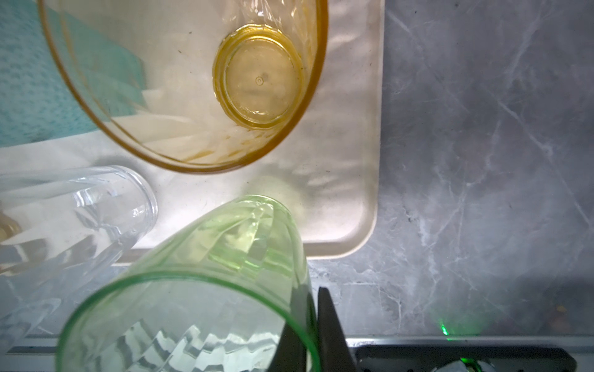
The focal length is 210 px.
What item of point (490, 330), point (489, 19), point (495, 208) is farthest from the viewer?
point (490, 330)

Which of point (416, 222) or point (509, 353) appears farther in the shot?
point (509, 353)

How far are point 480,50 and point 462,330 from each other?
0.225 meters

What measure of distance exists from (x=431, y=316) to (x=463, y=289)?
0.121 feet

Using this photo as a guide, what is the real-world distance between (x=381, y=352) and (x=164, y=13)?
1.018ft

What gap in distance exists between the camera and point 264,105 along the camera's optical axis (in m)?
0.151

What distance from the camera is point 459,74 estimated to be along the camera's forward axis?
0.487ft

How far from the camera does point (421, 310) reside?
0.191 meters

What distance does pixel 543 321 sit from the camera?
0.192m

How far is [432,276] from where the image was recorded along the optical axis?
0.184m

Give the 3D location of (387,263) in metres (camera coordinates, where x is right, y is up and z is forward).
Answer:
(0.067, -0.068, 0.182)

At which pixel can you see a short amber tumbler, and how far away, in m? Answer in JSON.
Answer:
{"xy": [257, 80], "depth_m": 0.147}

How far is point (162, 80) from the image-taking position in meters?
0.149

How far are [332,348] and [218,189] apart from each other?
5.43 inches

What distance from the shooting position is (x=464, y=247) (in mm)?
177

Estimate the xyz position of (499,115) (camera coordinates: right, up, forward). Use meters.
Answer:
(0.139, 0.044, 0.154)

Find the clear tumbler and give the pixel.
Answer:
(96,200)

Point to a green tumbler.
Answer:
[199,290]

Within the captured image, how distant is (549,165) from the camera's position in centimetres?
16.1
